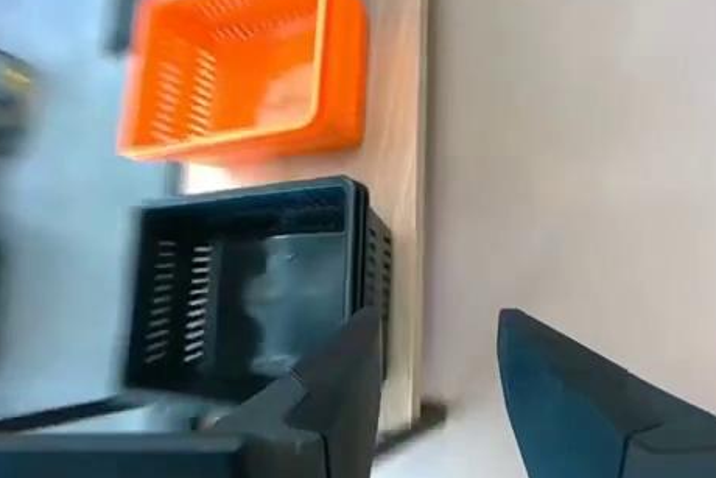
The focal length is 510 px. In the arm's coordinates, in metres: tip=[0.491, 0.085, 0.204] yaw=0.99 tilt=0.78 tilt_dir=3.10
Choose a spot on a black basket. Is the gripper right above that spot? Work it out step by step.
Black basket: at (259, 293)
Going straight down, the gripper lands at: (584, 370)
Offset right in the picture ≈ -0.190 m
Offset up in the picture ≈ 0.052 m
Picture right, in the arm's axes = (cos(yaw), sin(yaw)) = (cos(0.99), sin(0.99)) = (0.549, 0.836)
Picture up, in the arm's axes = (-sin(yaw), cos(yaw)) = (-0.836, 0.549)
Move = offset right × picture right + offset up × picture up = -0.190 × (0.549, 0.836) + 0.052 × (-0.836, 0.549) = (-0.148, -0.130) m
Target = tip + move = (0.491, 0.085) + (-0.148, -0.130) = (0.343, -0.045) m
Distance to move = √((-0.148)² + (-0.130)²) = 0.197 m
Lined up (within 0.02 m)? 0.197 ≥ 0.02, so no
